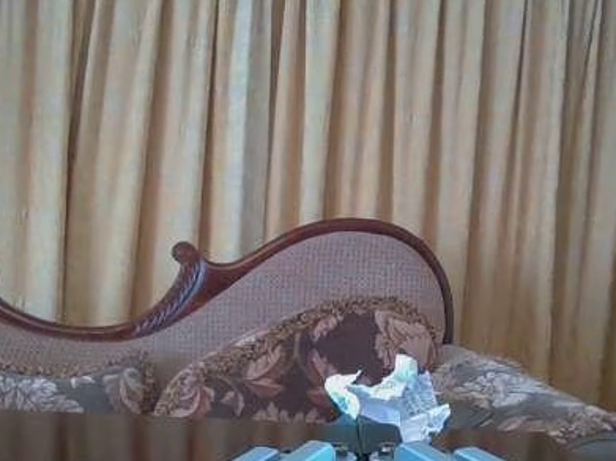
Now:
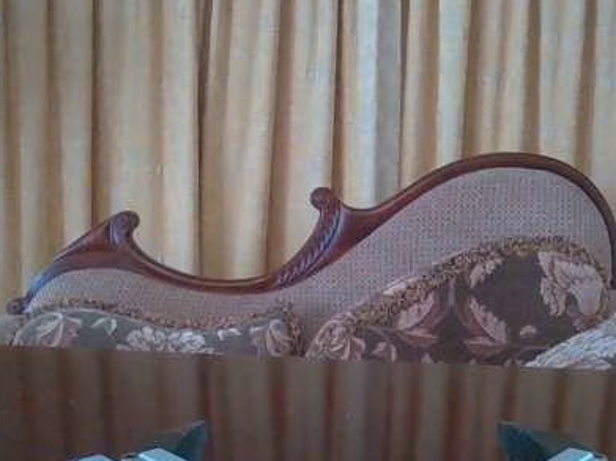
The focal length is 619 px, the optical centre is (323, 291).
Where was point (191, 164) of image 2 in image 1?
[58, 209]
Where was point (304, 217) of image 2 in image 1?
[168, 269]
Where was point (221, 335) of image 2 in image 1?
[74, 383]
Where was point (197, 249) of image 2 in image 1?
[60, 295]
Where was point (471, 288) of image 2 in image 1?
[314, 342]
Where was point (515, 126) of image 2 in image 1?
[372, 192]
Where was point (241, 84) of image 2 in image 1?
[113, 135]
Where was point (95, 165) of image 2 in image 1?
out of view
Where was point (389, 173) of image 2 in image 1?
[254, 230]
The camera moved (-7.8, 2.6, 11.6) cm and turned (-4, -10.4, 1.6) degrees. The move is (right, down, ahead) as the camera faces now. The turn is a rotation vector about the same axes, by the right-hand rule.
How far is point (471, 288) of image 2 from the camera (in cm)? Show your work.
In image 1: (314, 342)
Lens distortion: small
Without the rotation = (314, 342) rotated by (4, 10.4, -1.6) degrees = (428, 298)
Disparity in x = 428 − 471 = -43 px
Pixels from centre = 428 − 323 = 105 px
Depth = (focal length × move right − pixels from centre × move ahead) / disparity = (619 × (-7.8) − 105 × 11.6) / (-43) = (-4828.2 − 1218) / (-43) = -6046.2 / (-43) = 140.6 cm
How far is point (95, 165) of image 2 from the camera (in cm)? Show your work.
In image 1: out of view, so can't triangulate
Depth ≈ 225.6 cm
